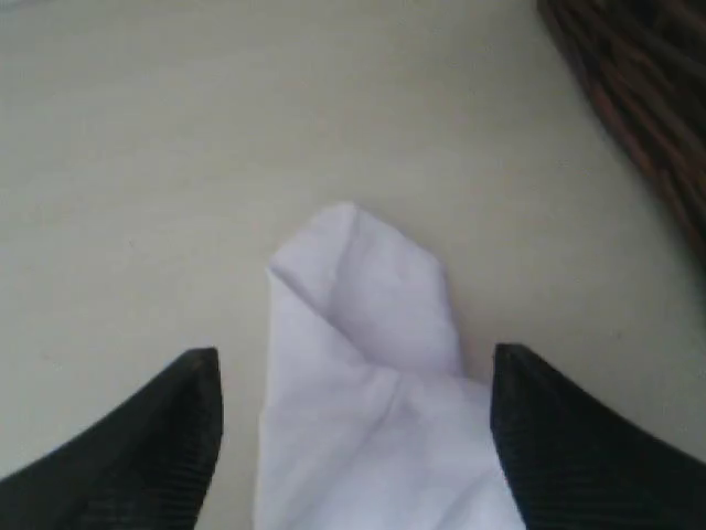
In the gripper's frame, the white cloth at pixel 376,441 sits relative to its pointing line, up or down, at 58 millimetres down.
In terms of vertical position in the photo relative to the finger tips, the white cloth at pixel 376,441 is further down.
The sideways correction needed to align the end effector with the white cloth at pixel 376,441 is 7 millimetres right.
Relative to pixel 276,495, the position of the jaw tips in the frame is higher.
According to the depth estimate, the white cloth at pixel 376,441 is 187 millimetres from the camera.
